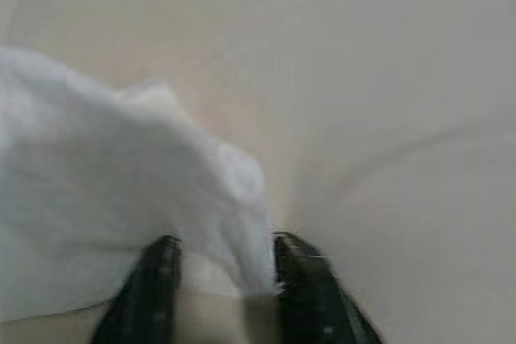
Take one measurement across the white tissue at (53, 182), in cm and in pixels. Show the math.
Actual size ≈ 6.2 cm
Endpoints: (34, 54), (72, 309)
Size in pixels = √((72 - 34)² + (309 - 54)²) = 258 px
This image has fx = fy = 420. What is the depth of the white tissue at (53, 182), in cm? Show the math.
Distance = focal length · actual size / size in pixels = 420 · 6.2 / 258 = 10.1 cm
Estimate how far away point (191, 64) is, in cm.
12.6
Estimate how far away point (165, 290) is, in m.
0.08
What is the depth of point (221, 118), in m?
0.12
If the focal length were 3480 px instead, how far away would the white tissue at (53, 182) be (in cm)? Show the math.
Distance = focal length · actual size / size in pixels = 3480 · 6.2 / 258 = 83.6 cm
